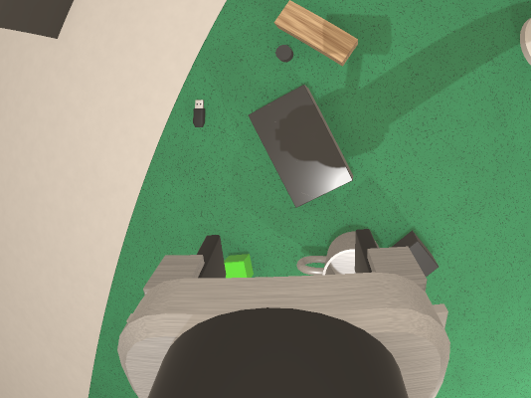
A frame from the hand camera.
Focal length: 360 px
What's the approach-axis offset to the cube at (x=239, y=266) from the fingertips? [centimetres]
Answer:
27.4
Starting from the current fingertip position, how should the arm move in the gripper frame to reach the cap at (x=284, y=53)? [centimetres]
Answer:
1.4 left, 11.7 up, 32.2 forward
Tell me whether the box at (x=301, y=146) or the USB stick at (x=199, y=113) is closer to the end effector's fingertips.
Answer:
box
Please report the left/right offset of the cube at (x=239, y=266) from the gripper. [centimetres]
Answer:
8.3 left
